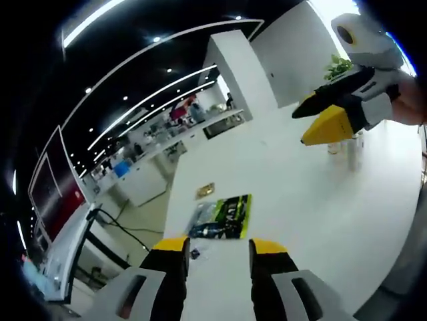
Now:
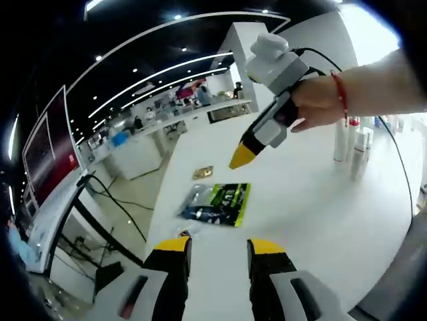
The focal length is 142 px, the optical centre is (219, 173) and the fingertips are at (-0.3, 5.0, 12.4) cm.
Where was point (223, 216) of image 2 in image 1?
[228, 230]
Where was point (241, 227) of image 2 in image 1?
[246, 238]
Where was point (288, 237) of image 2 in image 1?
[291, 244]
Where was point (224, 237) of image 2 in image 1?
[230, 250]
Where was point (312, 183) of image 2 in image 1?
[310, 183]
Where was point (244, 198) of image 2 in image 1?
[246, 209]
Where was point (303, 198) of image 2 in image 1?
[303, 200]
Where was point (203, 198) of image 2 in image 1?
[208, 216]
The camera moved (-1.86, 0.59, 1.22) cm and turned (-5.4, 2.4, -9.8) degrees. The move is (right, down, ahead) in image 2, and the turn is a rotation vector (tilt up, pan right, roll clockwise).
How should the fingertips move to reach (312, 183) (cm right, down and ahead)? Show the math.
Same point in image 1: (310, 183)
Lens distortion: too large to triangulate
Estimated depth ≈ 27.0 cm
Right of the camera ≈ 20.9 cm
Down from the camera ≈ 2.2 cm
Offset = (right, down, depth) - fingertips = (20.9, 2.2, 27.0) - (-0.3, 5.0, 12.4) = (21.2, -2.8, 14.6) cm
If I closed now, would that point be between the fingertips? no
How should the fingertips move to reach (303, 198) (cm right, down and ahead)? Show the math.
Same point in image 1: (303, 200)
Lens distortion: too large to triangulate
Estimated depth ≈ 24.8 cm
Right of the camera ≈ 16.9 cm
Down from the camera ≈ 4.9 cm
Offset = (right, down, depth) - fingertips = (16.9, 4.9, 24.8) - (-0.3, 5.0, 12.4) = (17.2, -0.1, 12.4) cm
If I closed now, would that point be between the fingertips? no
